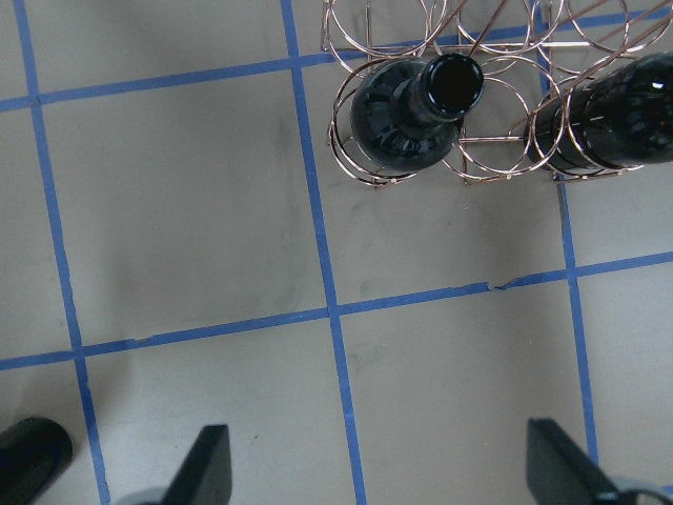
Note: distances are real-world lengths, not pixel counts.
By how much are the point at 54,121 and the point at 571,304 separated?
524 mm

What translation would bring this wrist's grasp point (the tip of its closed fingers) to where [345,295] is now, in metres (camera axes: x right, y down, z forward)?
(-0.008, -0.016, 0.310)

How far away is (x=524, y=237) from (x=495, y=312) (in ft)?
0.260

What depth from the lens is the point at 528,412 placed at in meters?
0.484

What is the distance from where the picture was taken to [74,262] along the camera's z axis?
45.5 centimetres

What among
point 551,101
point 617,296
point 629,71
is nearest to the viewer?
point 629,71

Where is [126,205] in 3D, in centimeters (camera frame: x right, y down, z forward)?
(-20.2, -4.1, 45.5)

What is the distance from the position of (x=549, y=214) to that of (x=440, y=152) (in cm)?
22.3

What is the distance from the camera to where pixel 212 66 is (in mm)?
452

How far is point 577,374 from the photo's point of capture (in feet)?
1.589

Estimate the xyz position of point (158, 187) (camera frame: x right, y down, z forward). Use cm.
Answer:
(-17.3, -5.8, 45.5)

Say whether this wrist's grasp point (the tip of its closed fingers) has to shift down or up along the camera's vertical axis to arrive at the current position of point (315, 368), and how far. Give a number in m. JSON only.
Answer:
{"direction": "down", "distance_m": 0.056}

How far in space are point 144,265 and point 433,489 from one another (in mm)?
357

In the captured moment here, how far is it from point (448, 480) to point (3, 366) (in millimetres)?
444

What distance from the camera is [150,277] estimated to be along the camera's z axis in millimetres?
459

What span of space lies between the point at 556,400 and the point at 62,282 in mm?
493

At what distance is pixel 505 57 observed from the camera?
457mm

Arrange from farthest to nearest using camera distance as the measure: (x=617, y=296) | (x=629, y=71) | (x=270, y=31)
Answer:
(x=617, y=296)
(x=270, y=31)
(x=629, y=71)

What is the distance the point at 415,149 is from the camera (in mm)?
298

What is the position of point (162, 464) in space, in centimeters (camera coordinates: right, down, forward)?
(-17.4, 20.8, 46.9)

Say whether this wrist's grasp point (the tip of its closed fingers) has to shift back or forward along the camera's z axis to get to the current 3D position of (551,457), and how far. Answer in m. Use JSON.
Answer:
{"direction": "back", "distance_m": 0.031}

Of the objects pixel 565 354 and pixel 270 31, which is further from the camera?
pixel 565 354

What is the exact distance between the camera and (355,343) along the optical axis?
472 mm

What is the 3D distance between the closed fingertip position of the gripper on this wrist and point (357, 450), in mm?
346

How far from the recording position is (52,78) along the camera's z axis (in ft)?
1.462

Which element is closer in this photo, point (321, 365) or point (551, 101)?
point (551, 101)

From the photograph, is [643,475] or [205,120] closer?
[205,120]
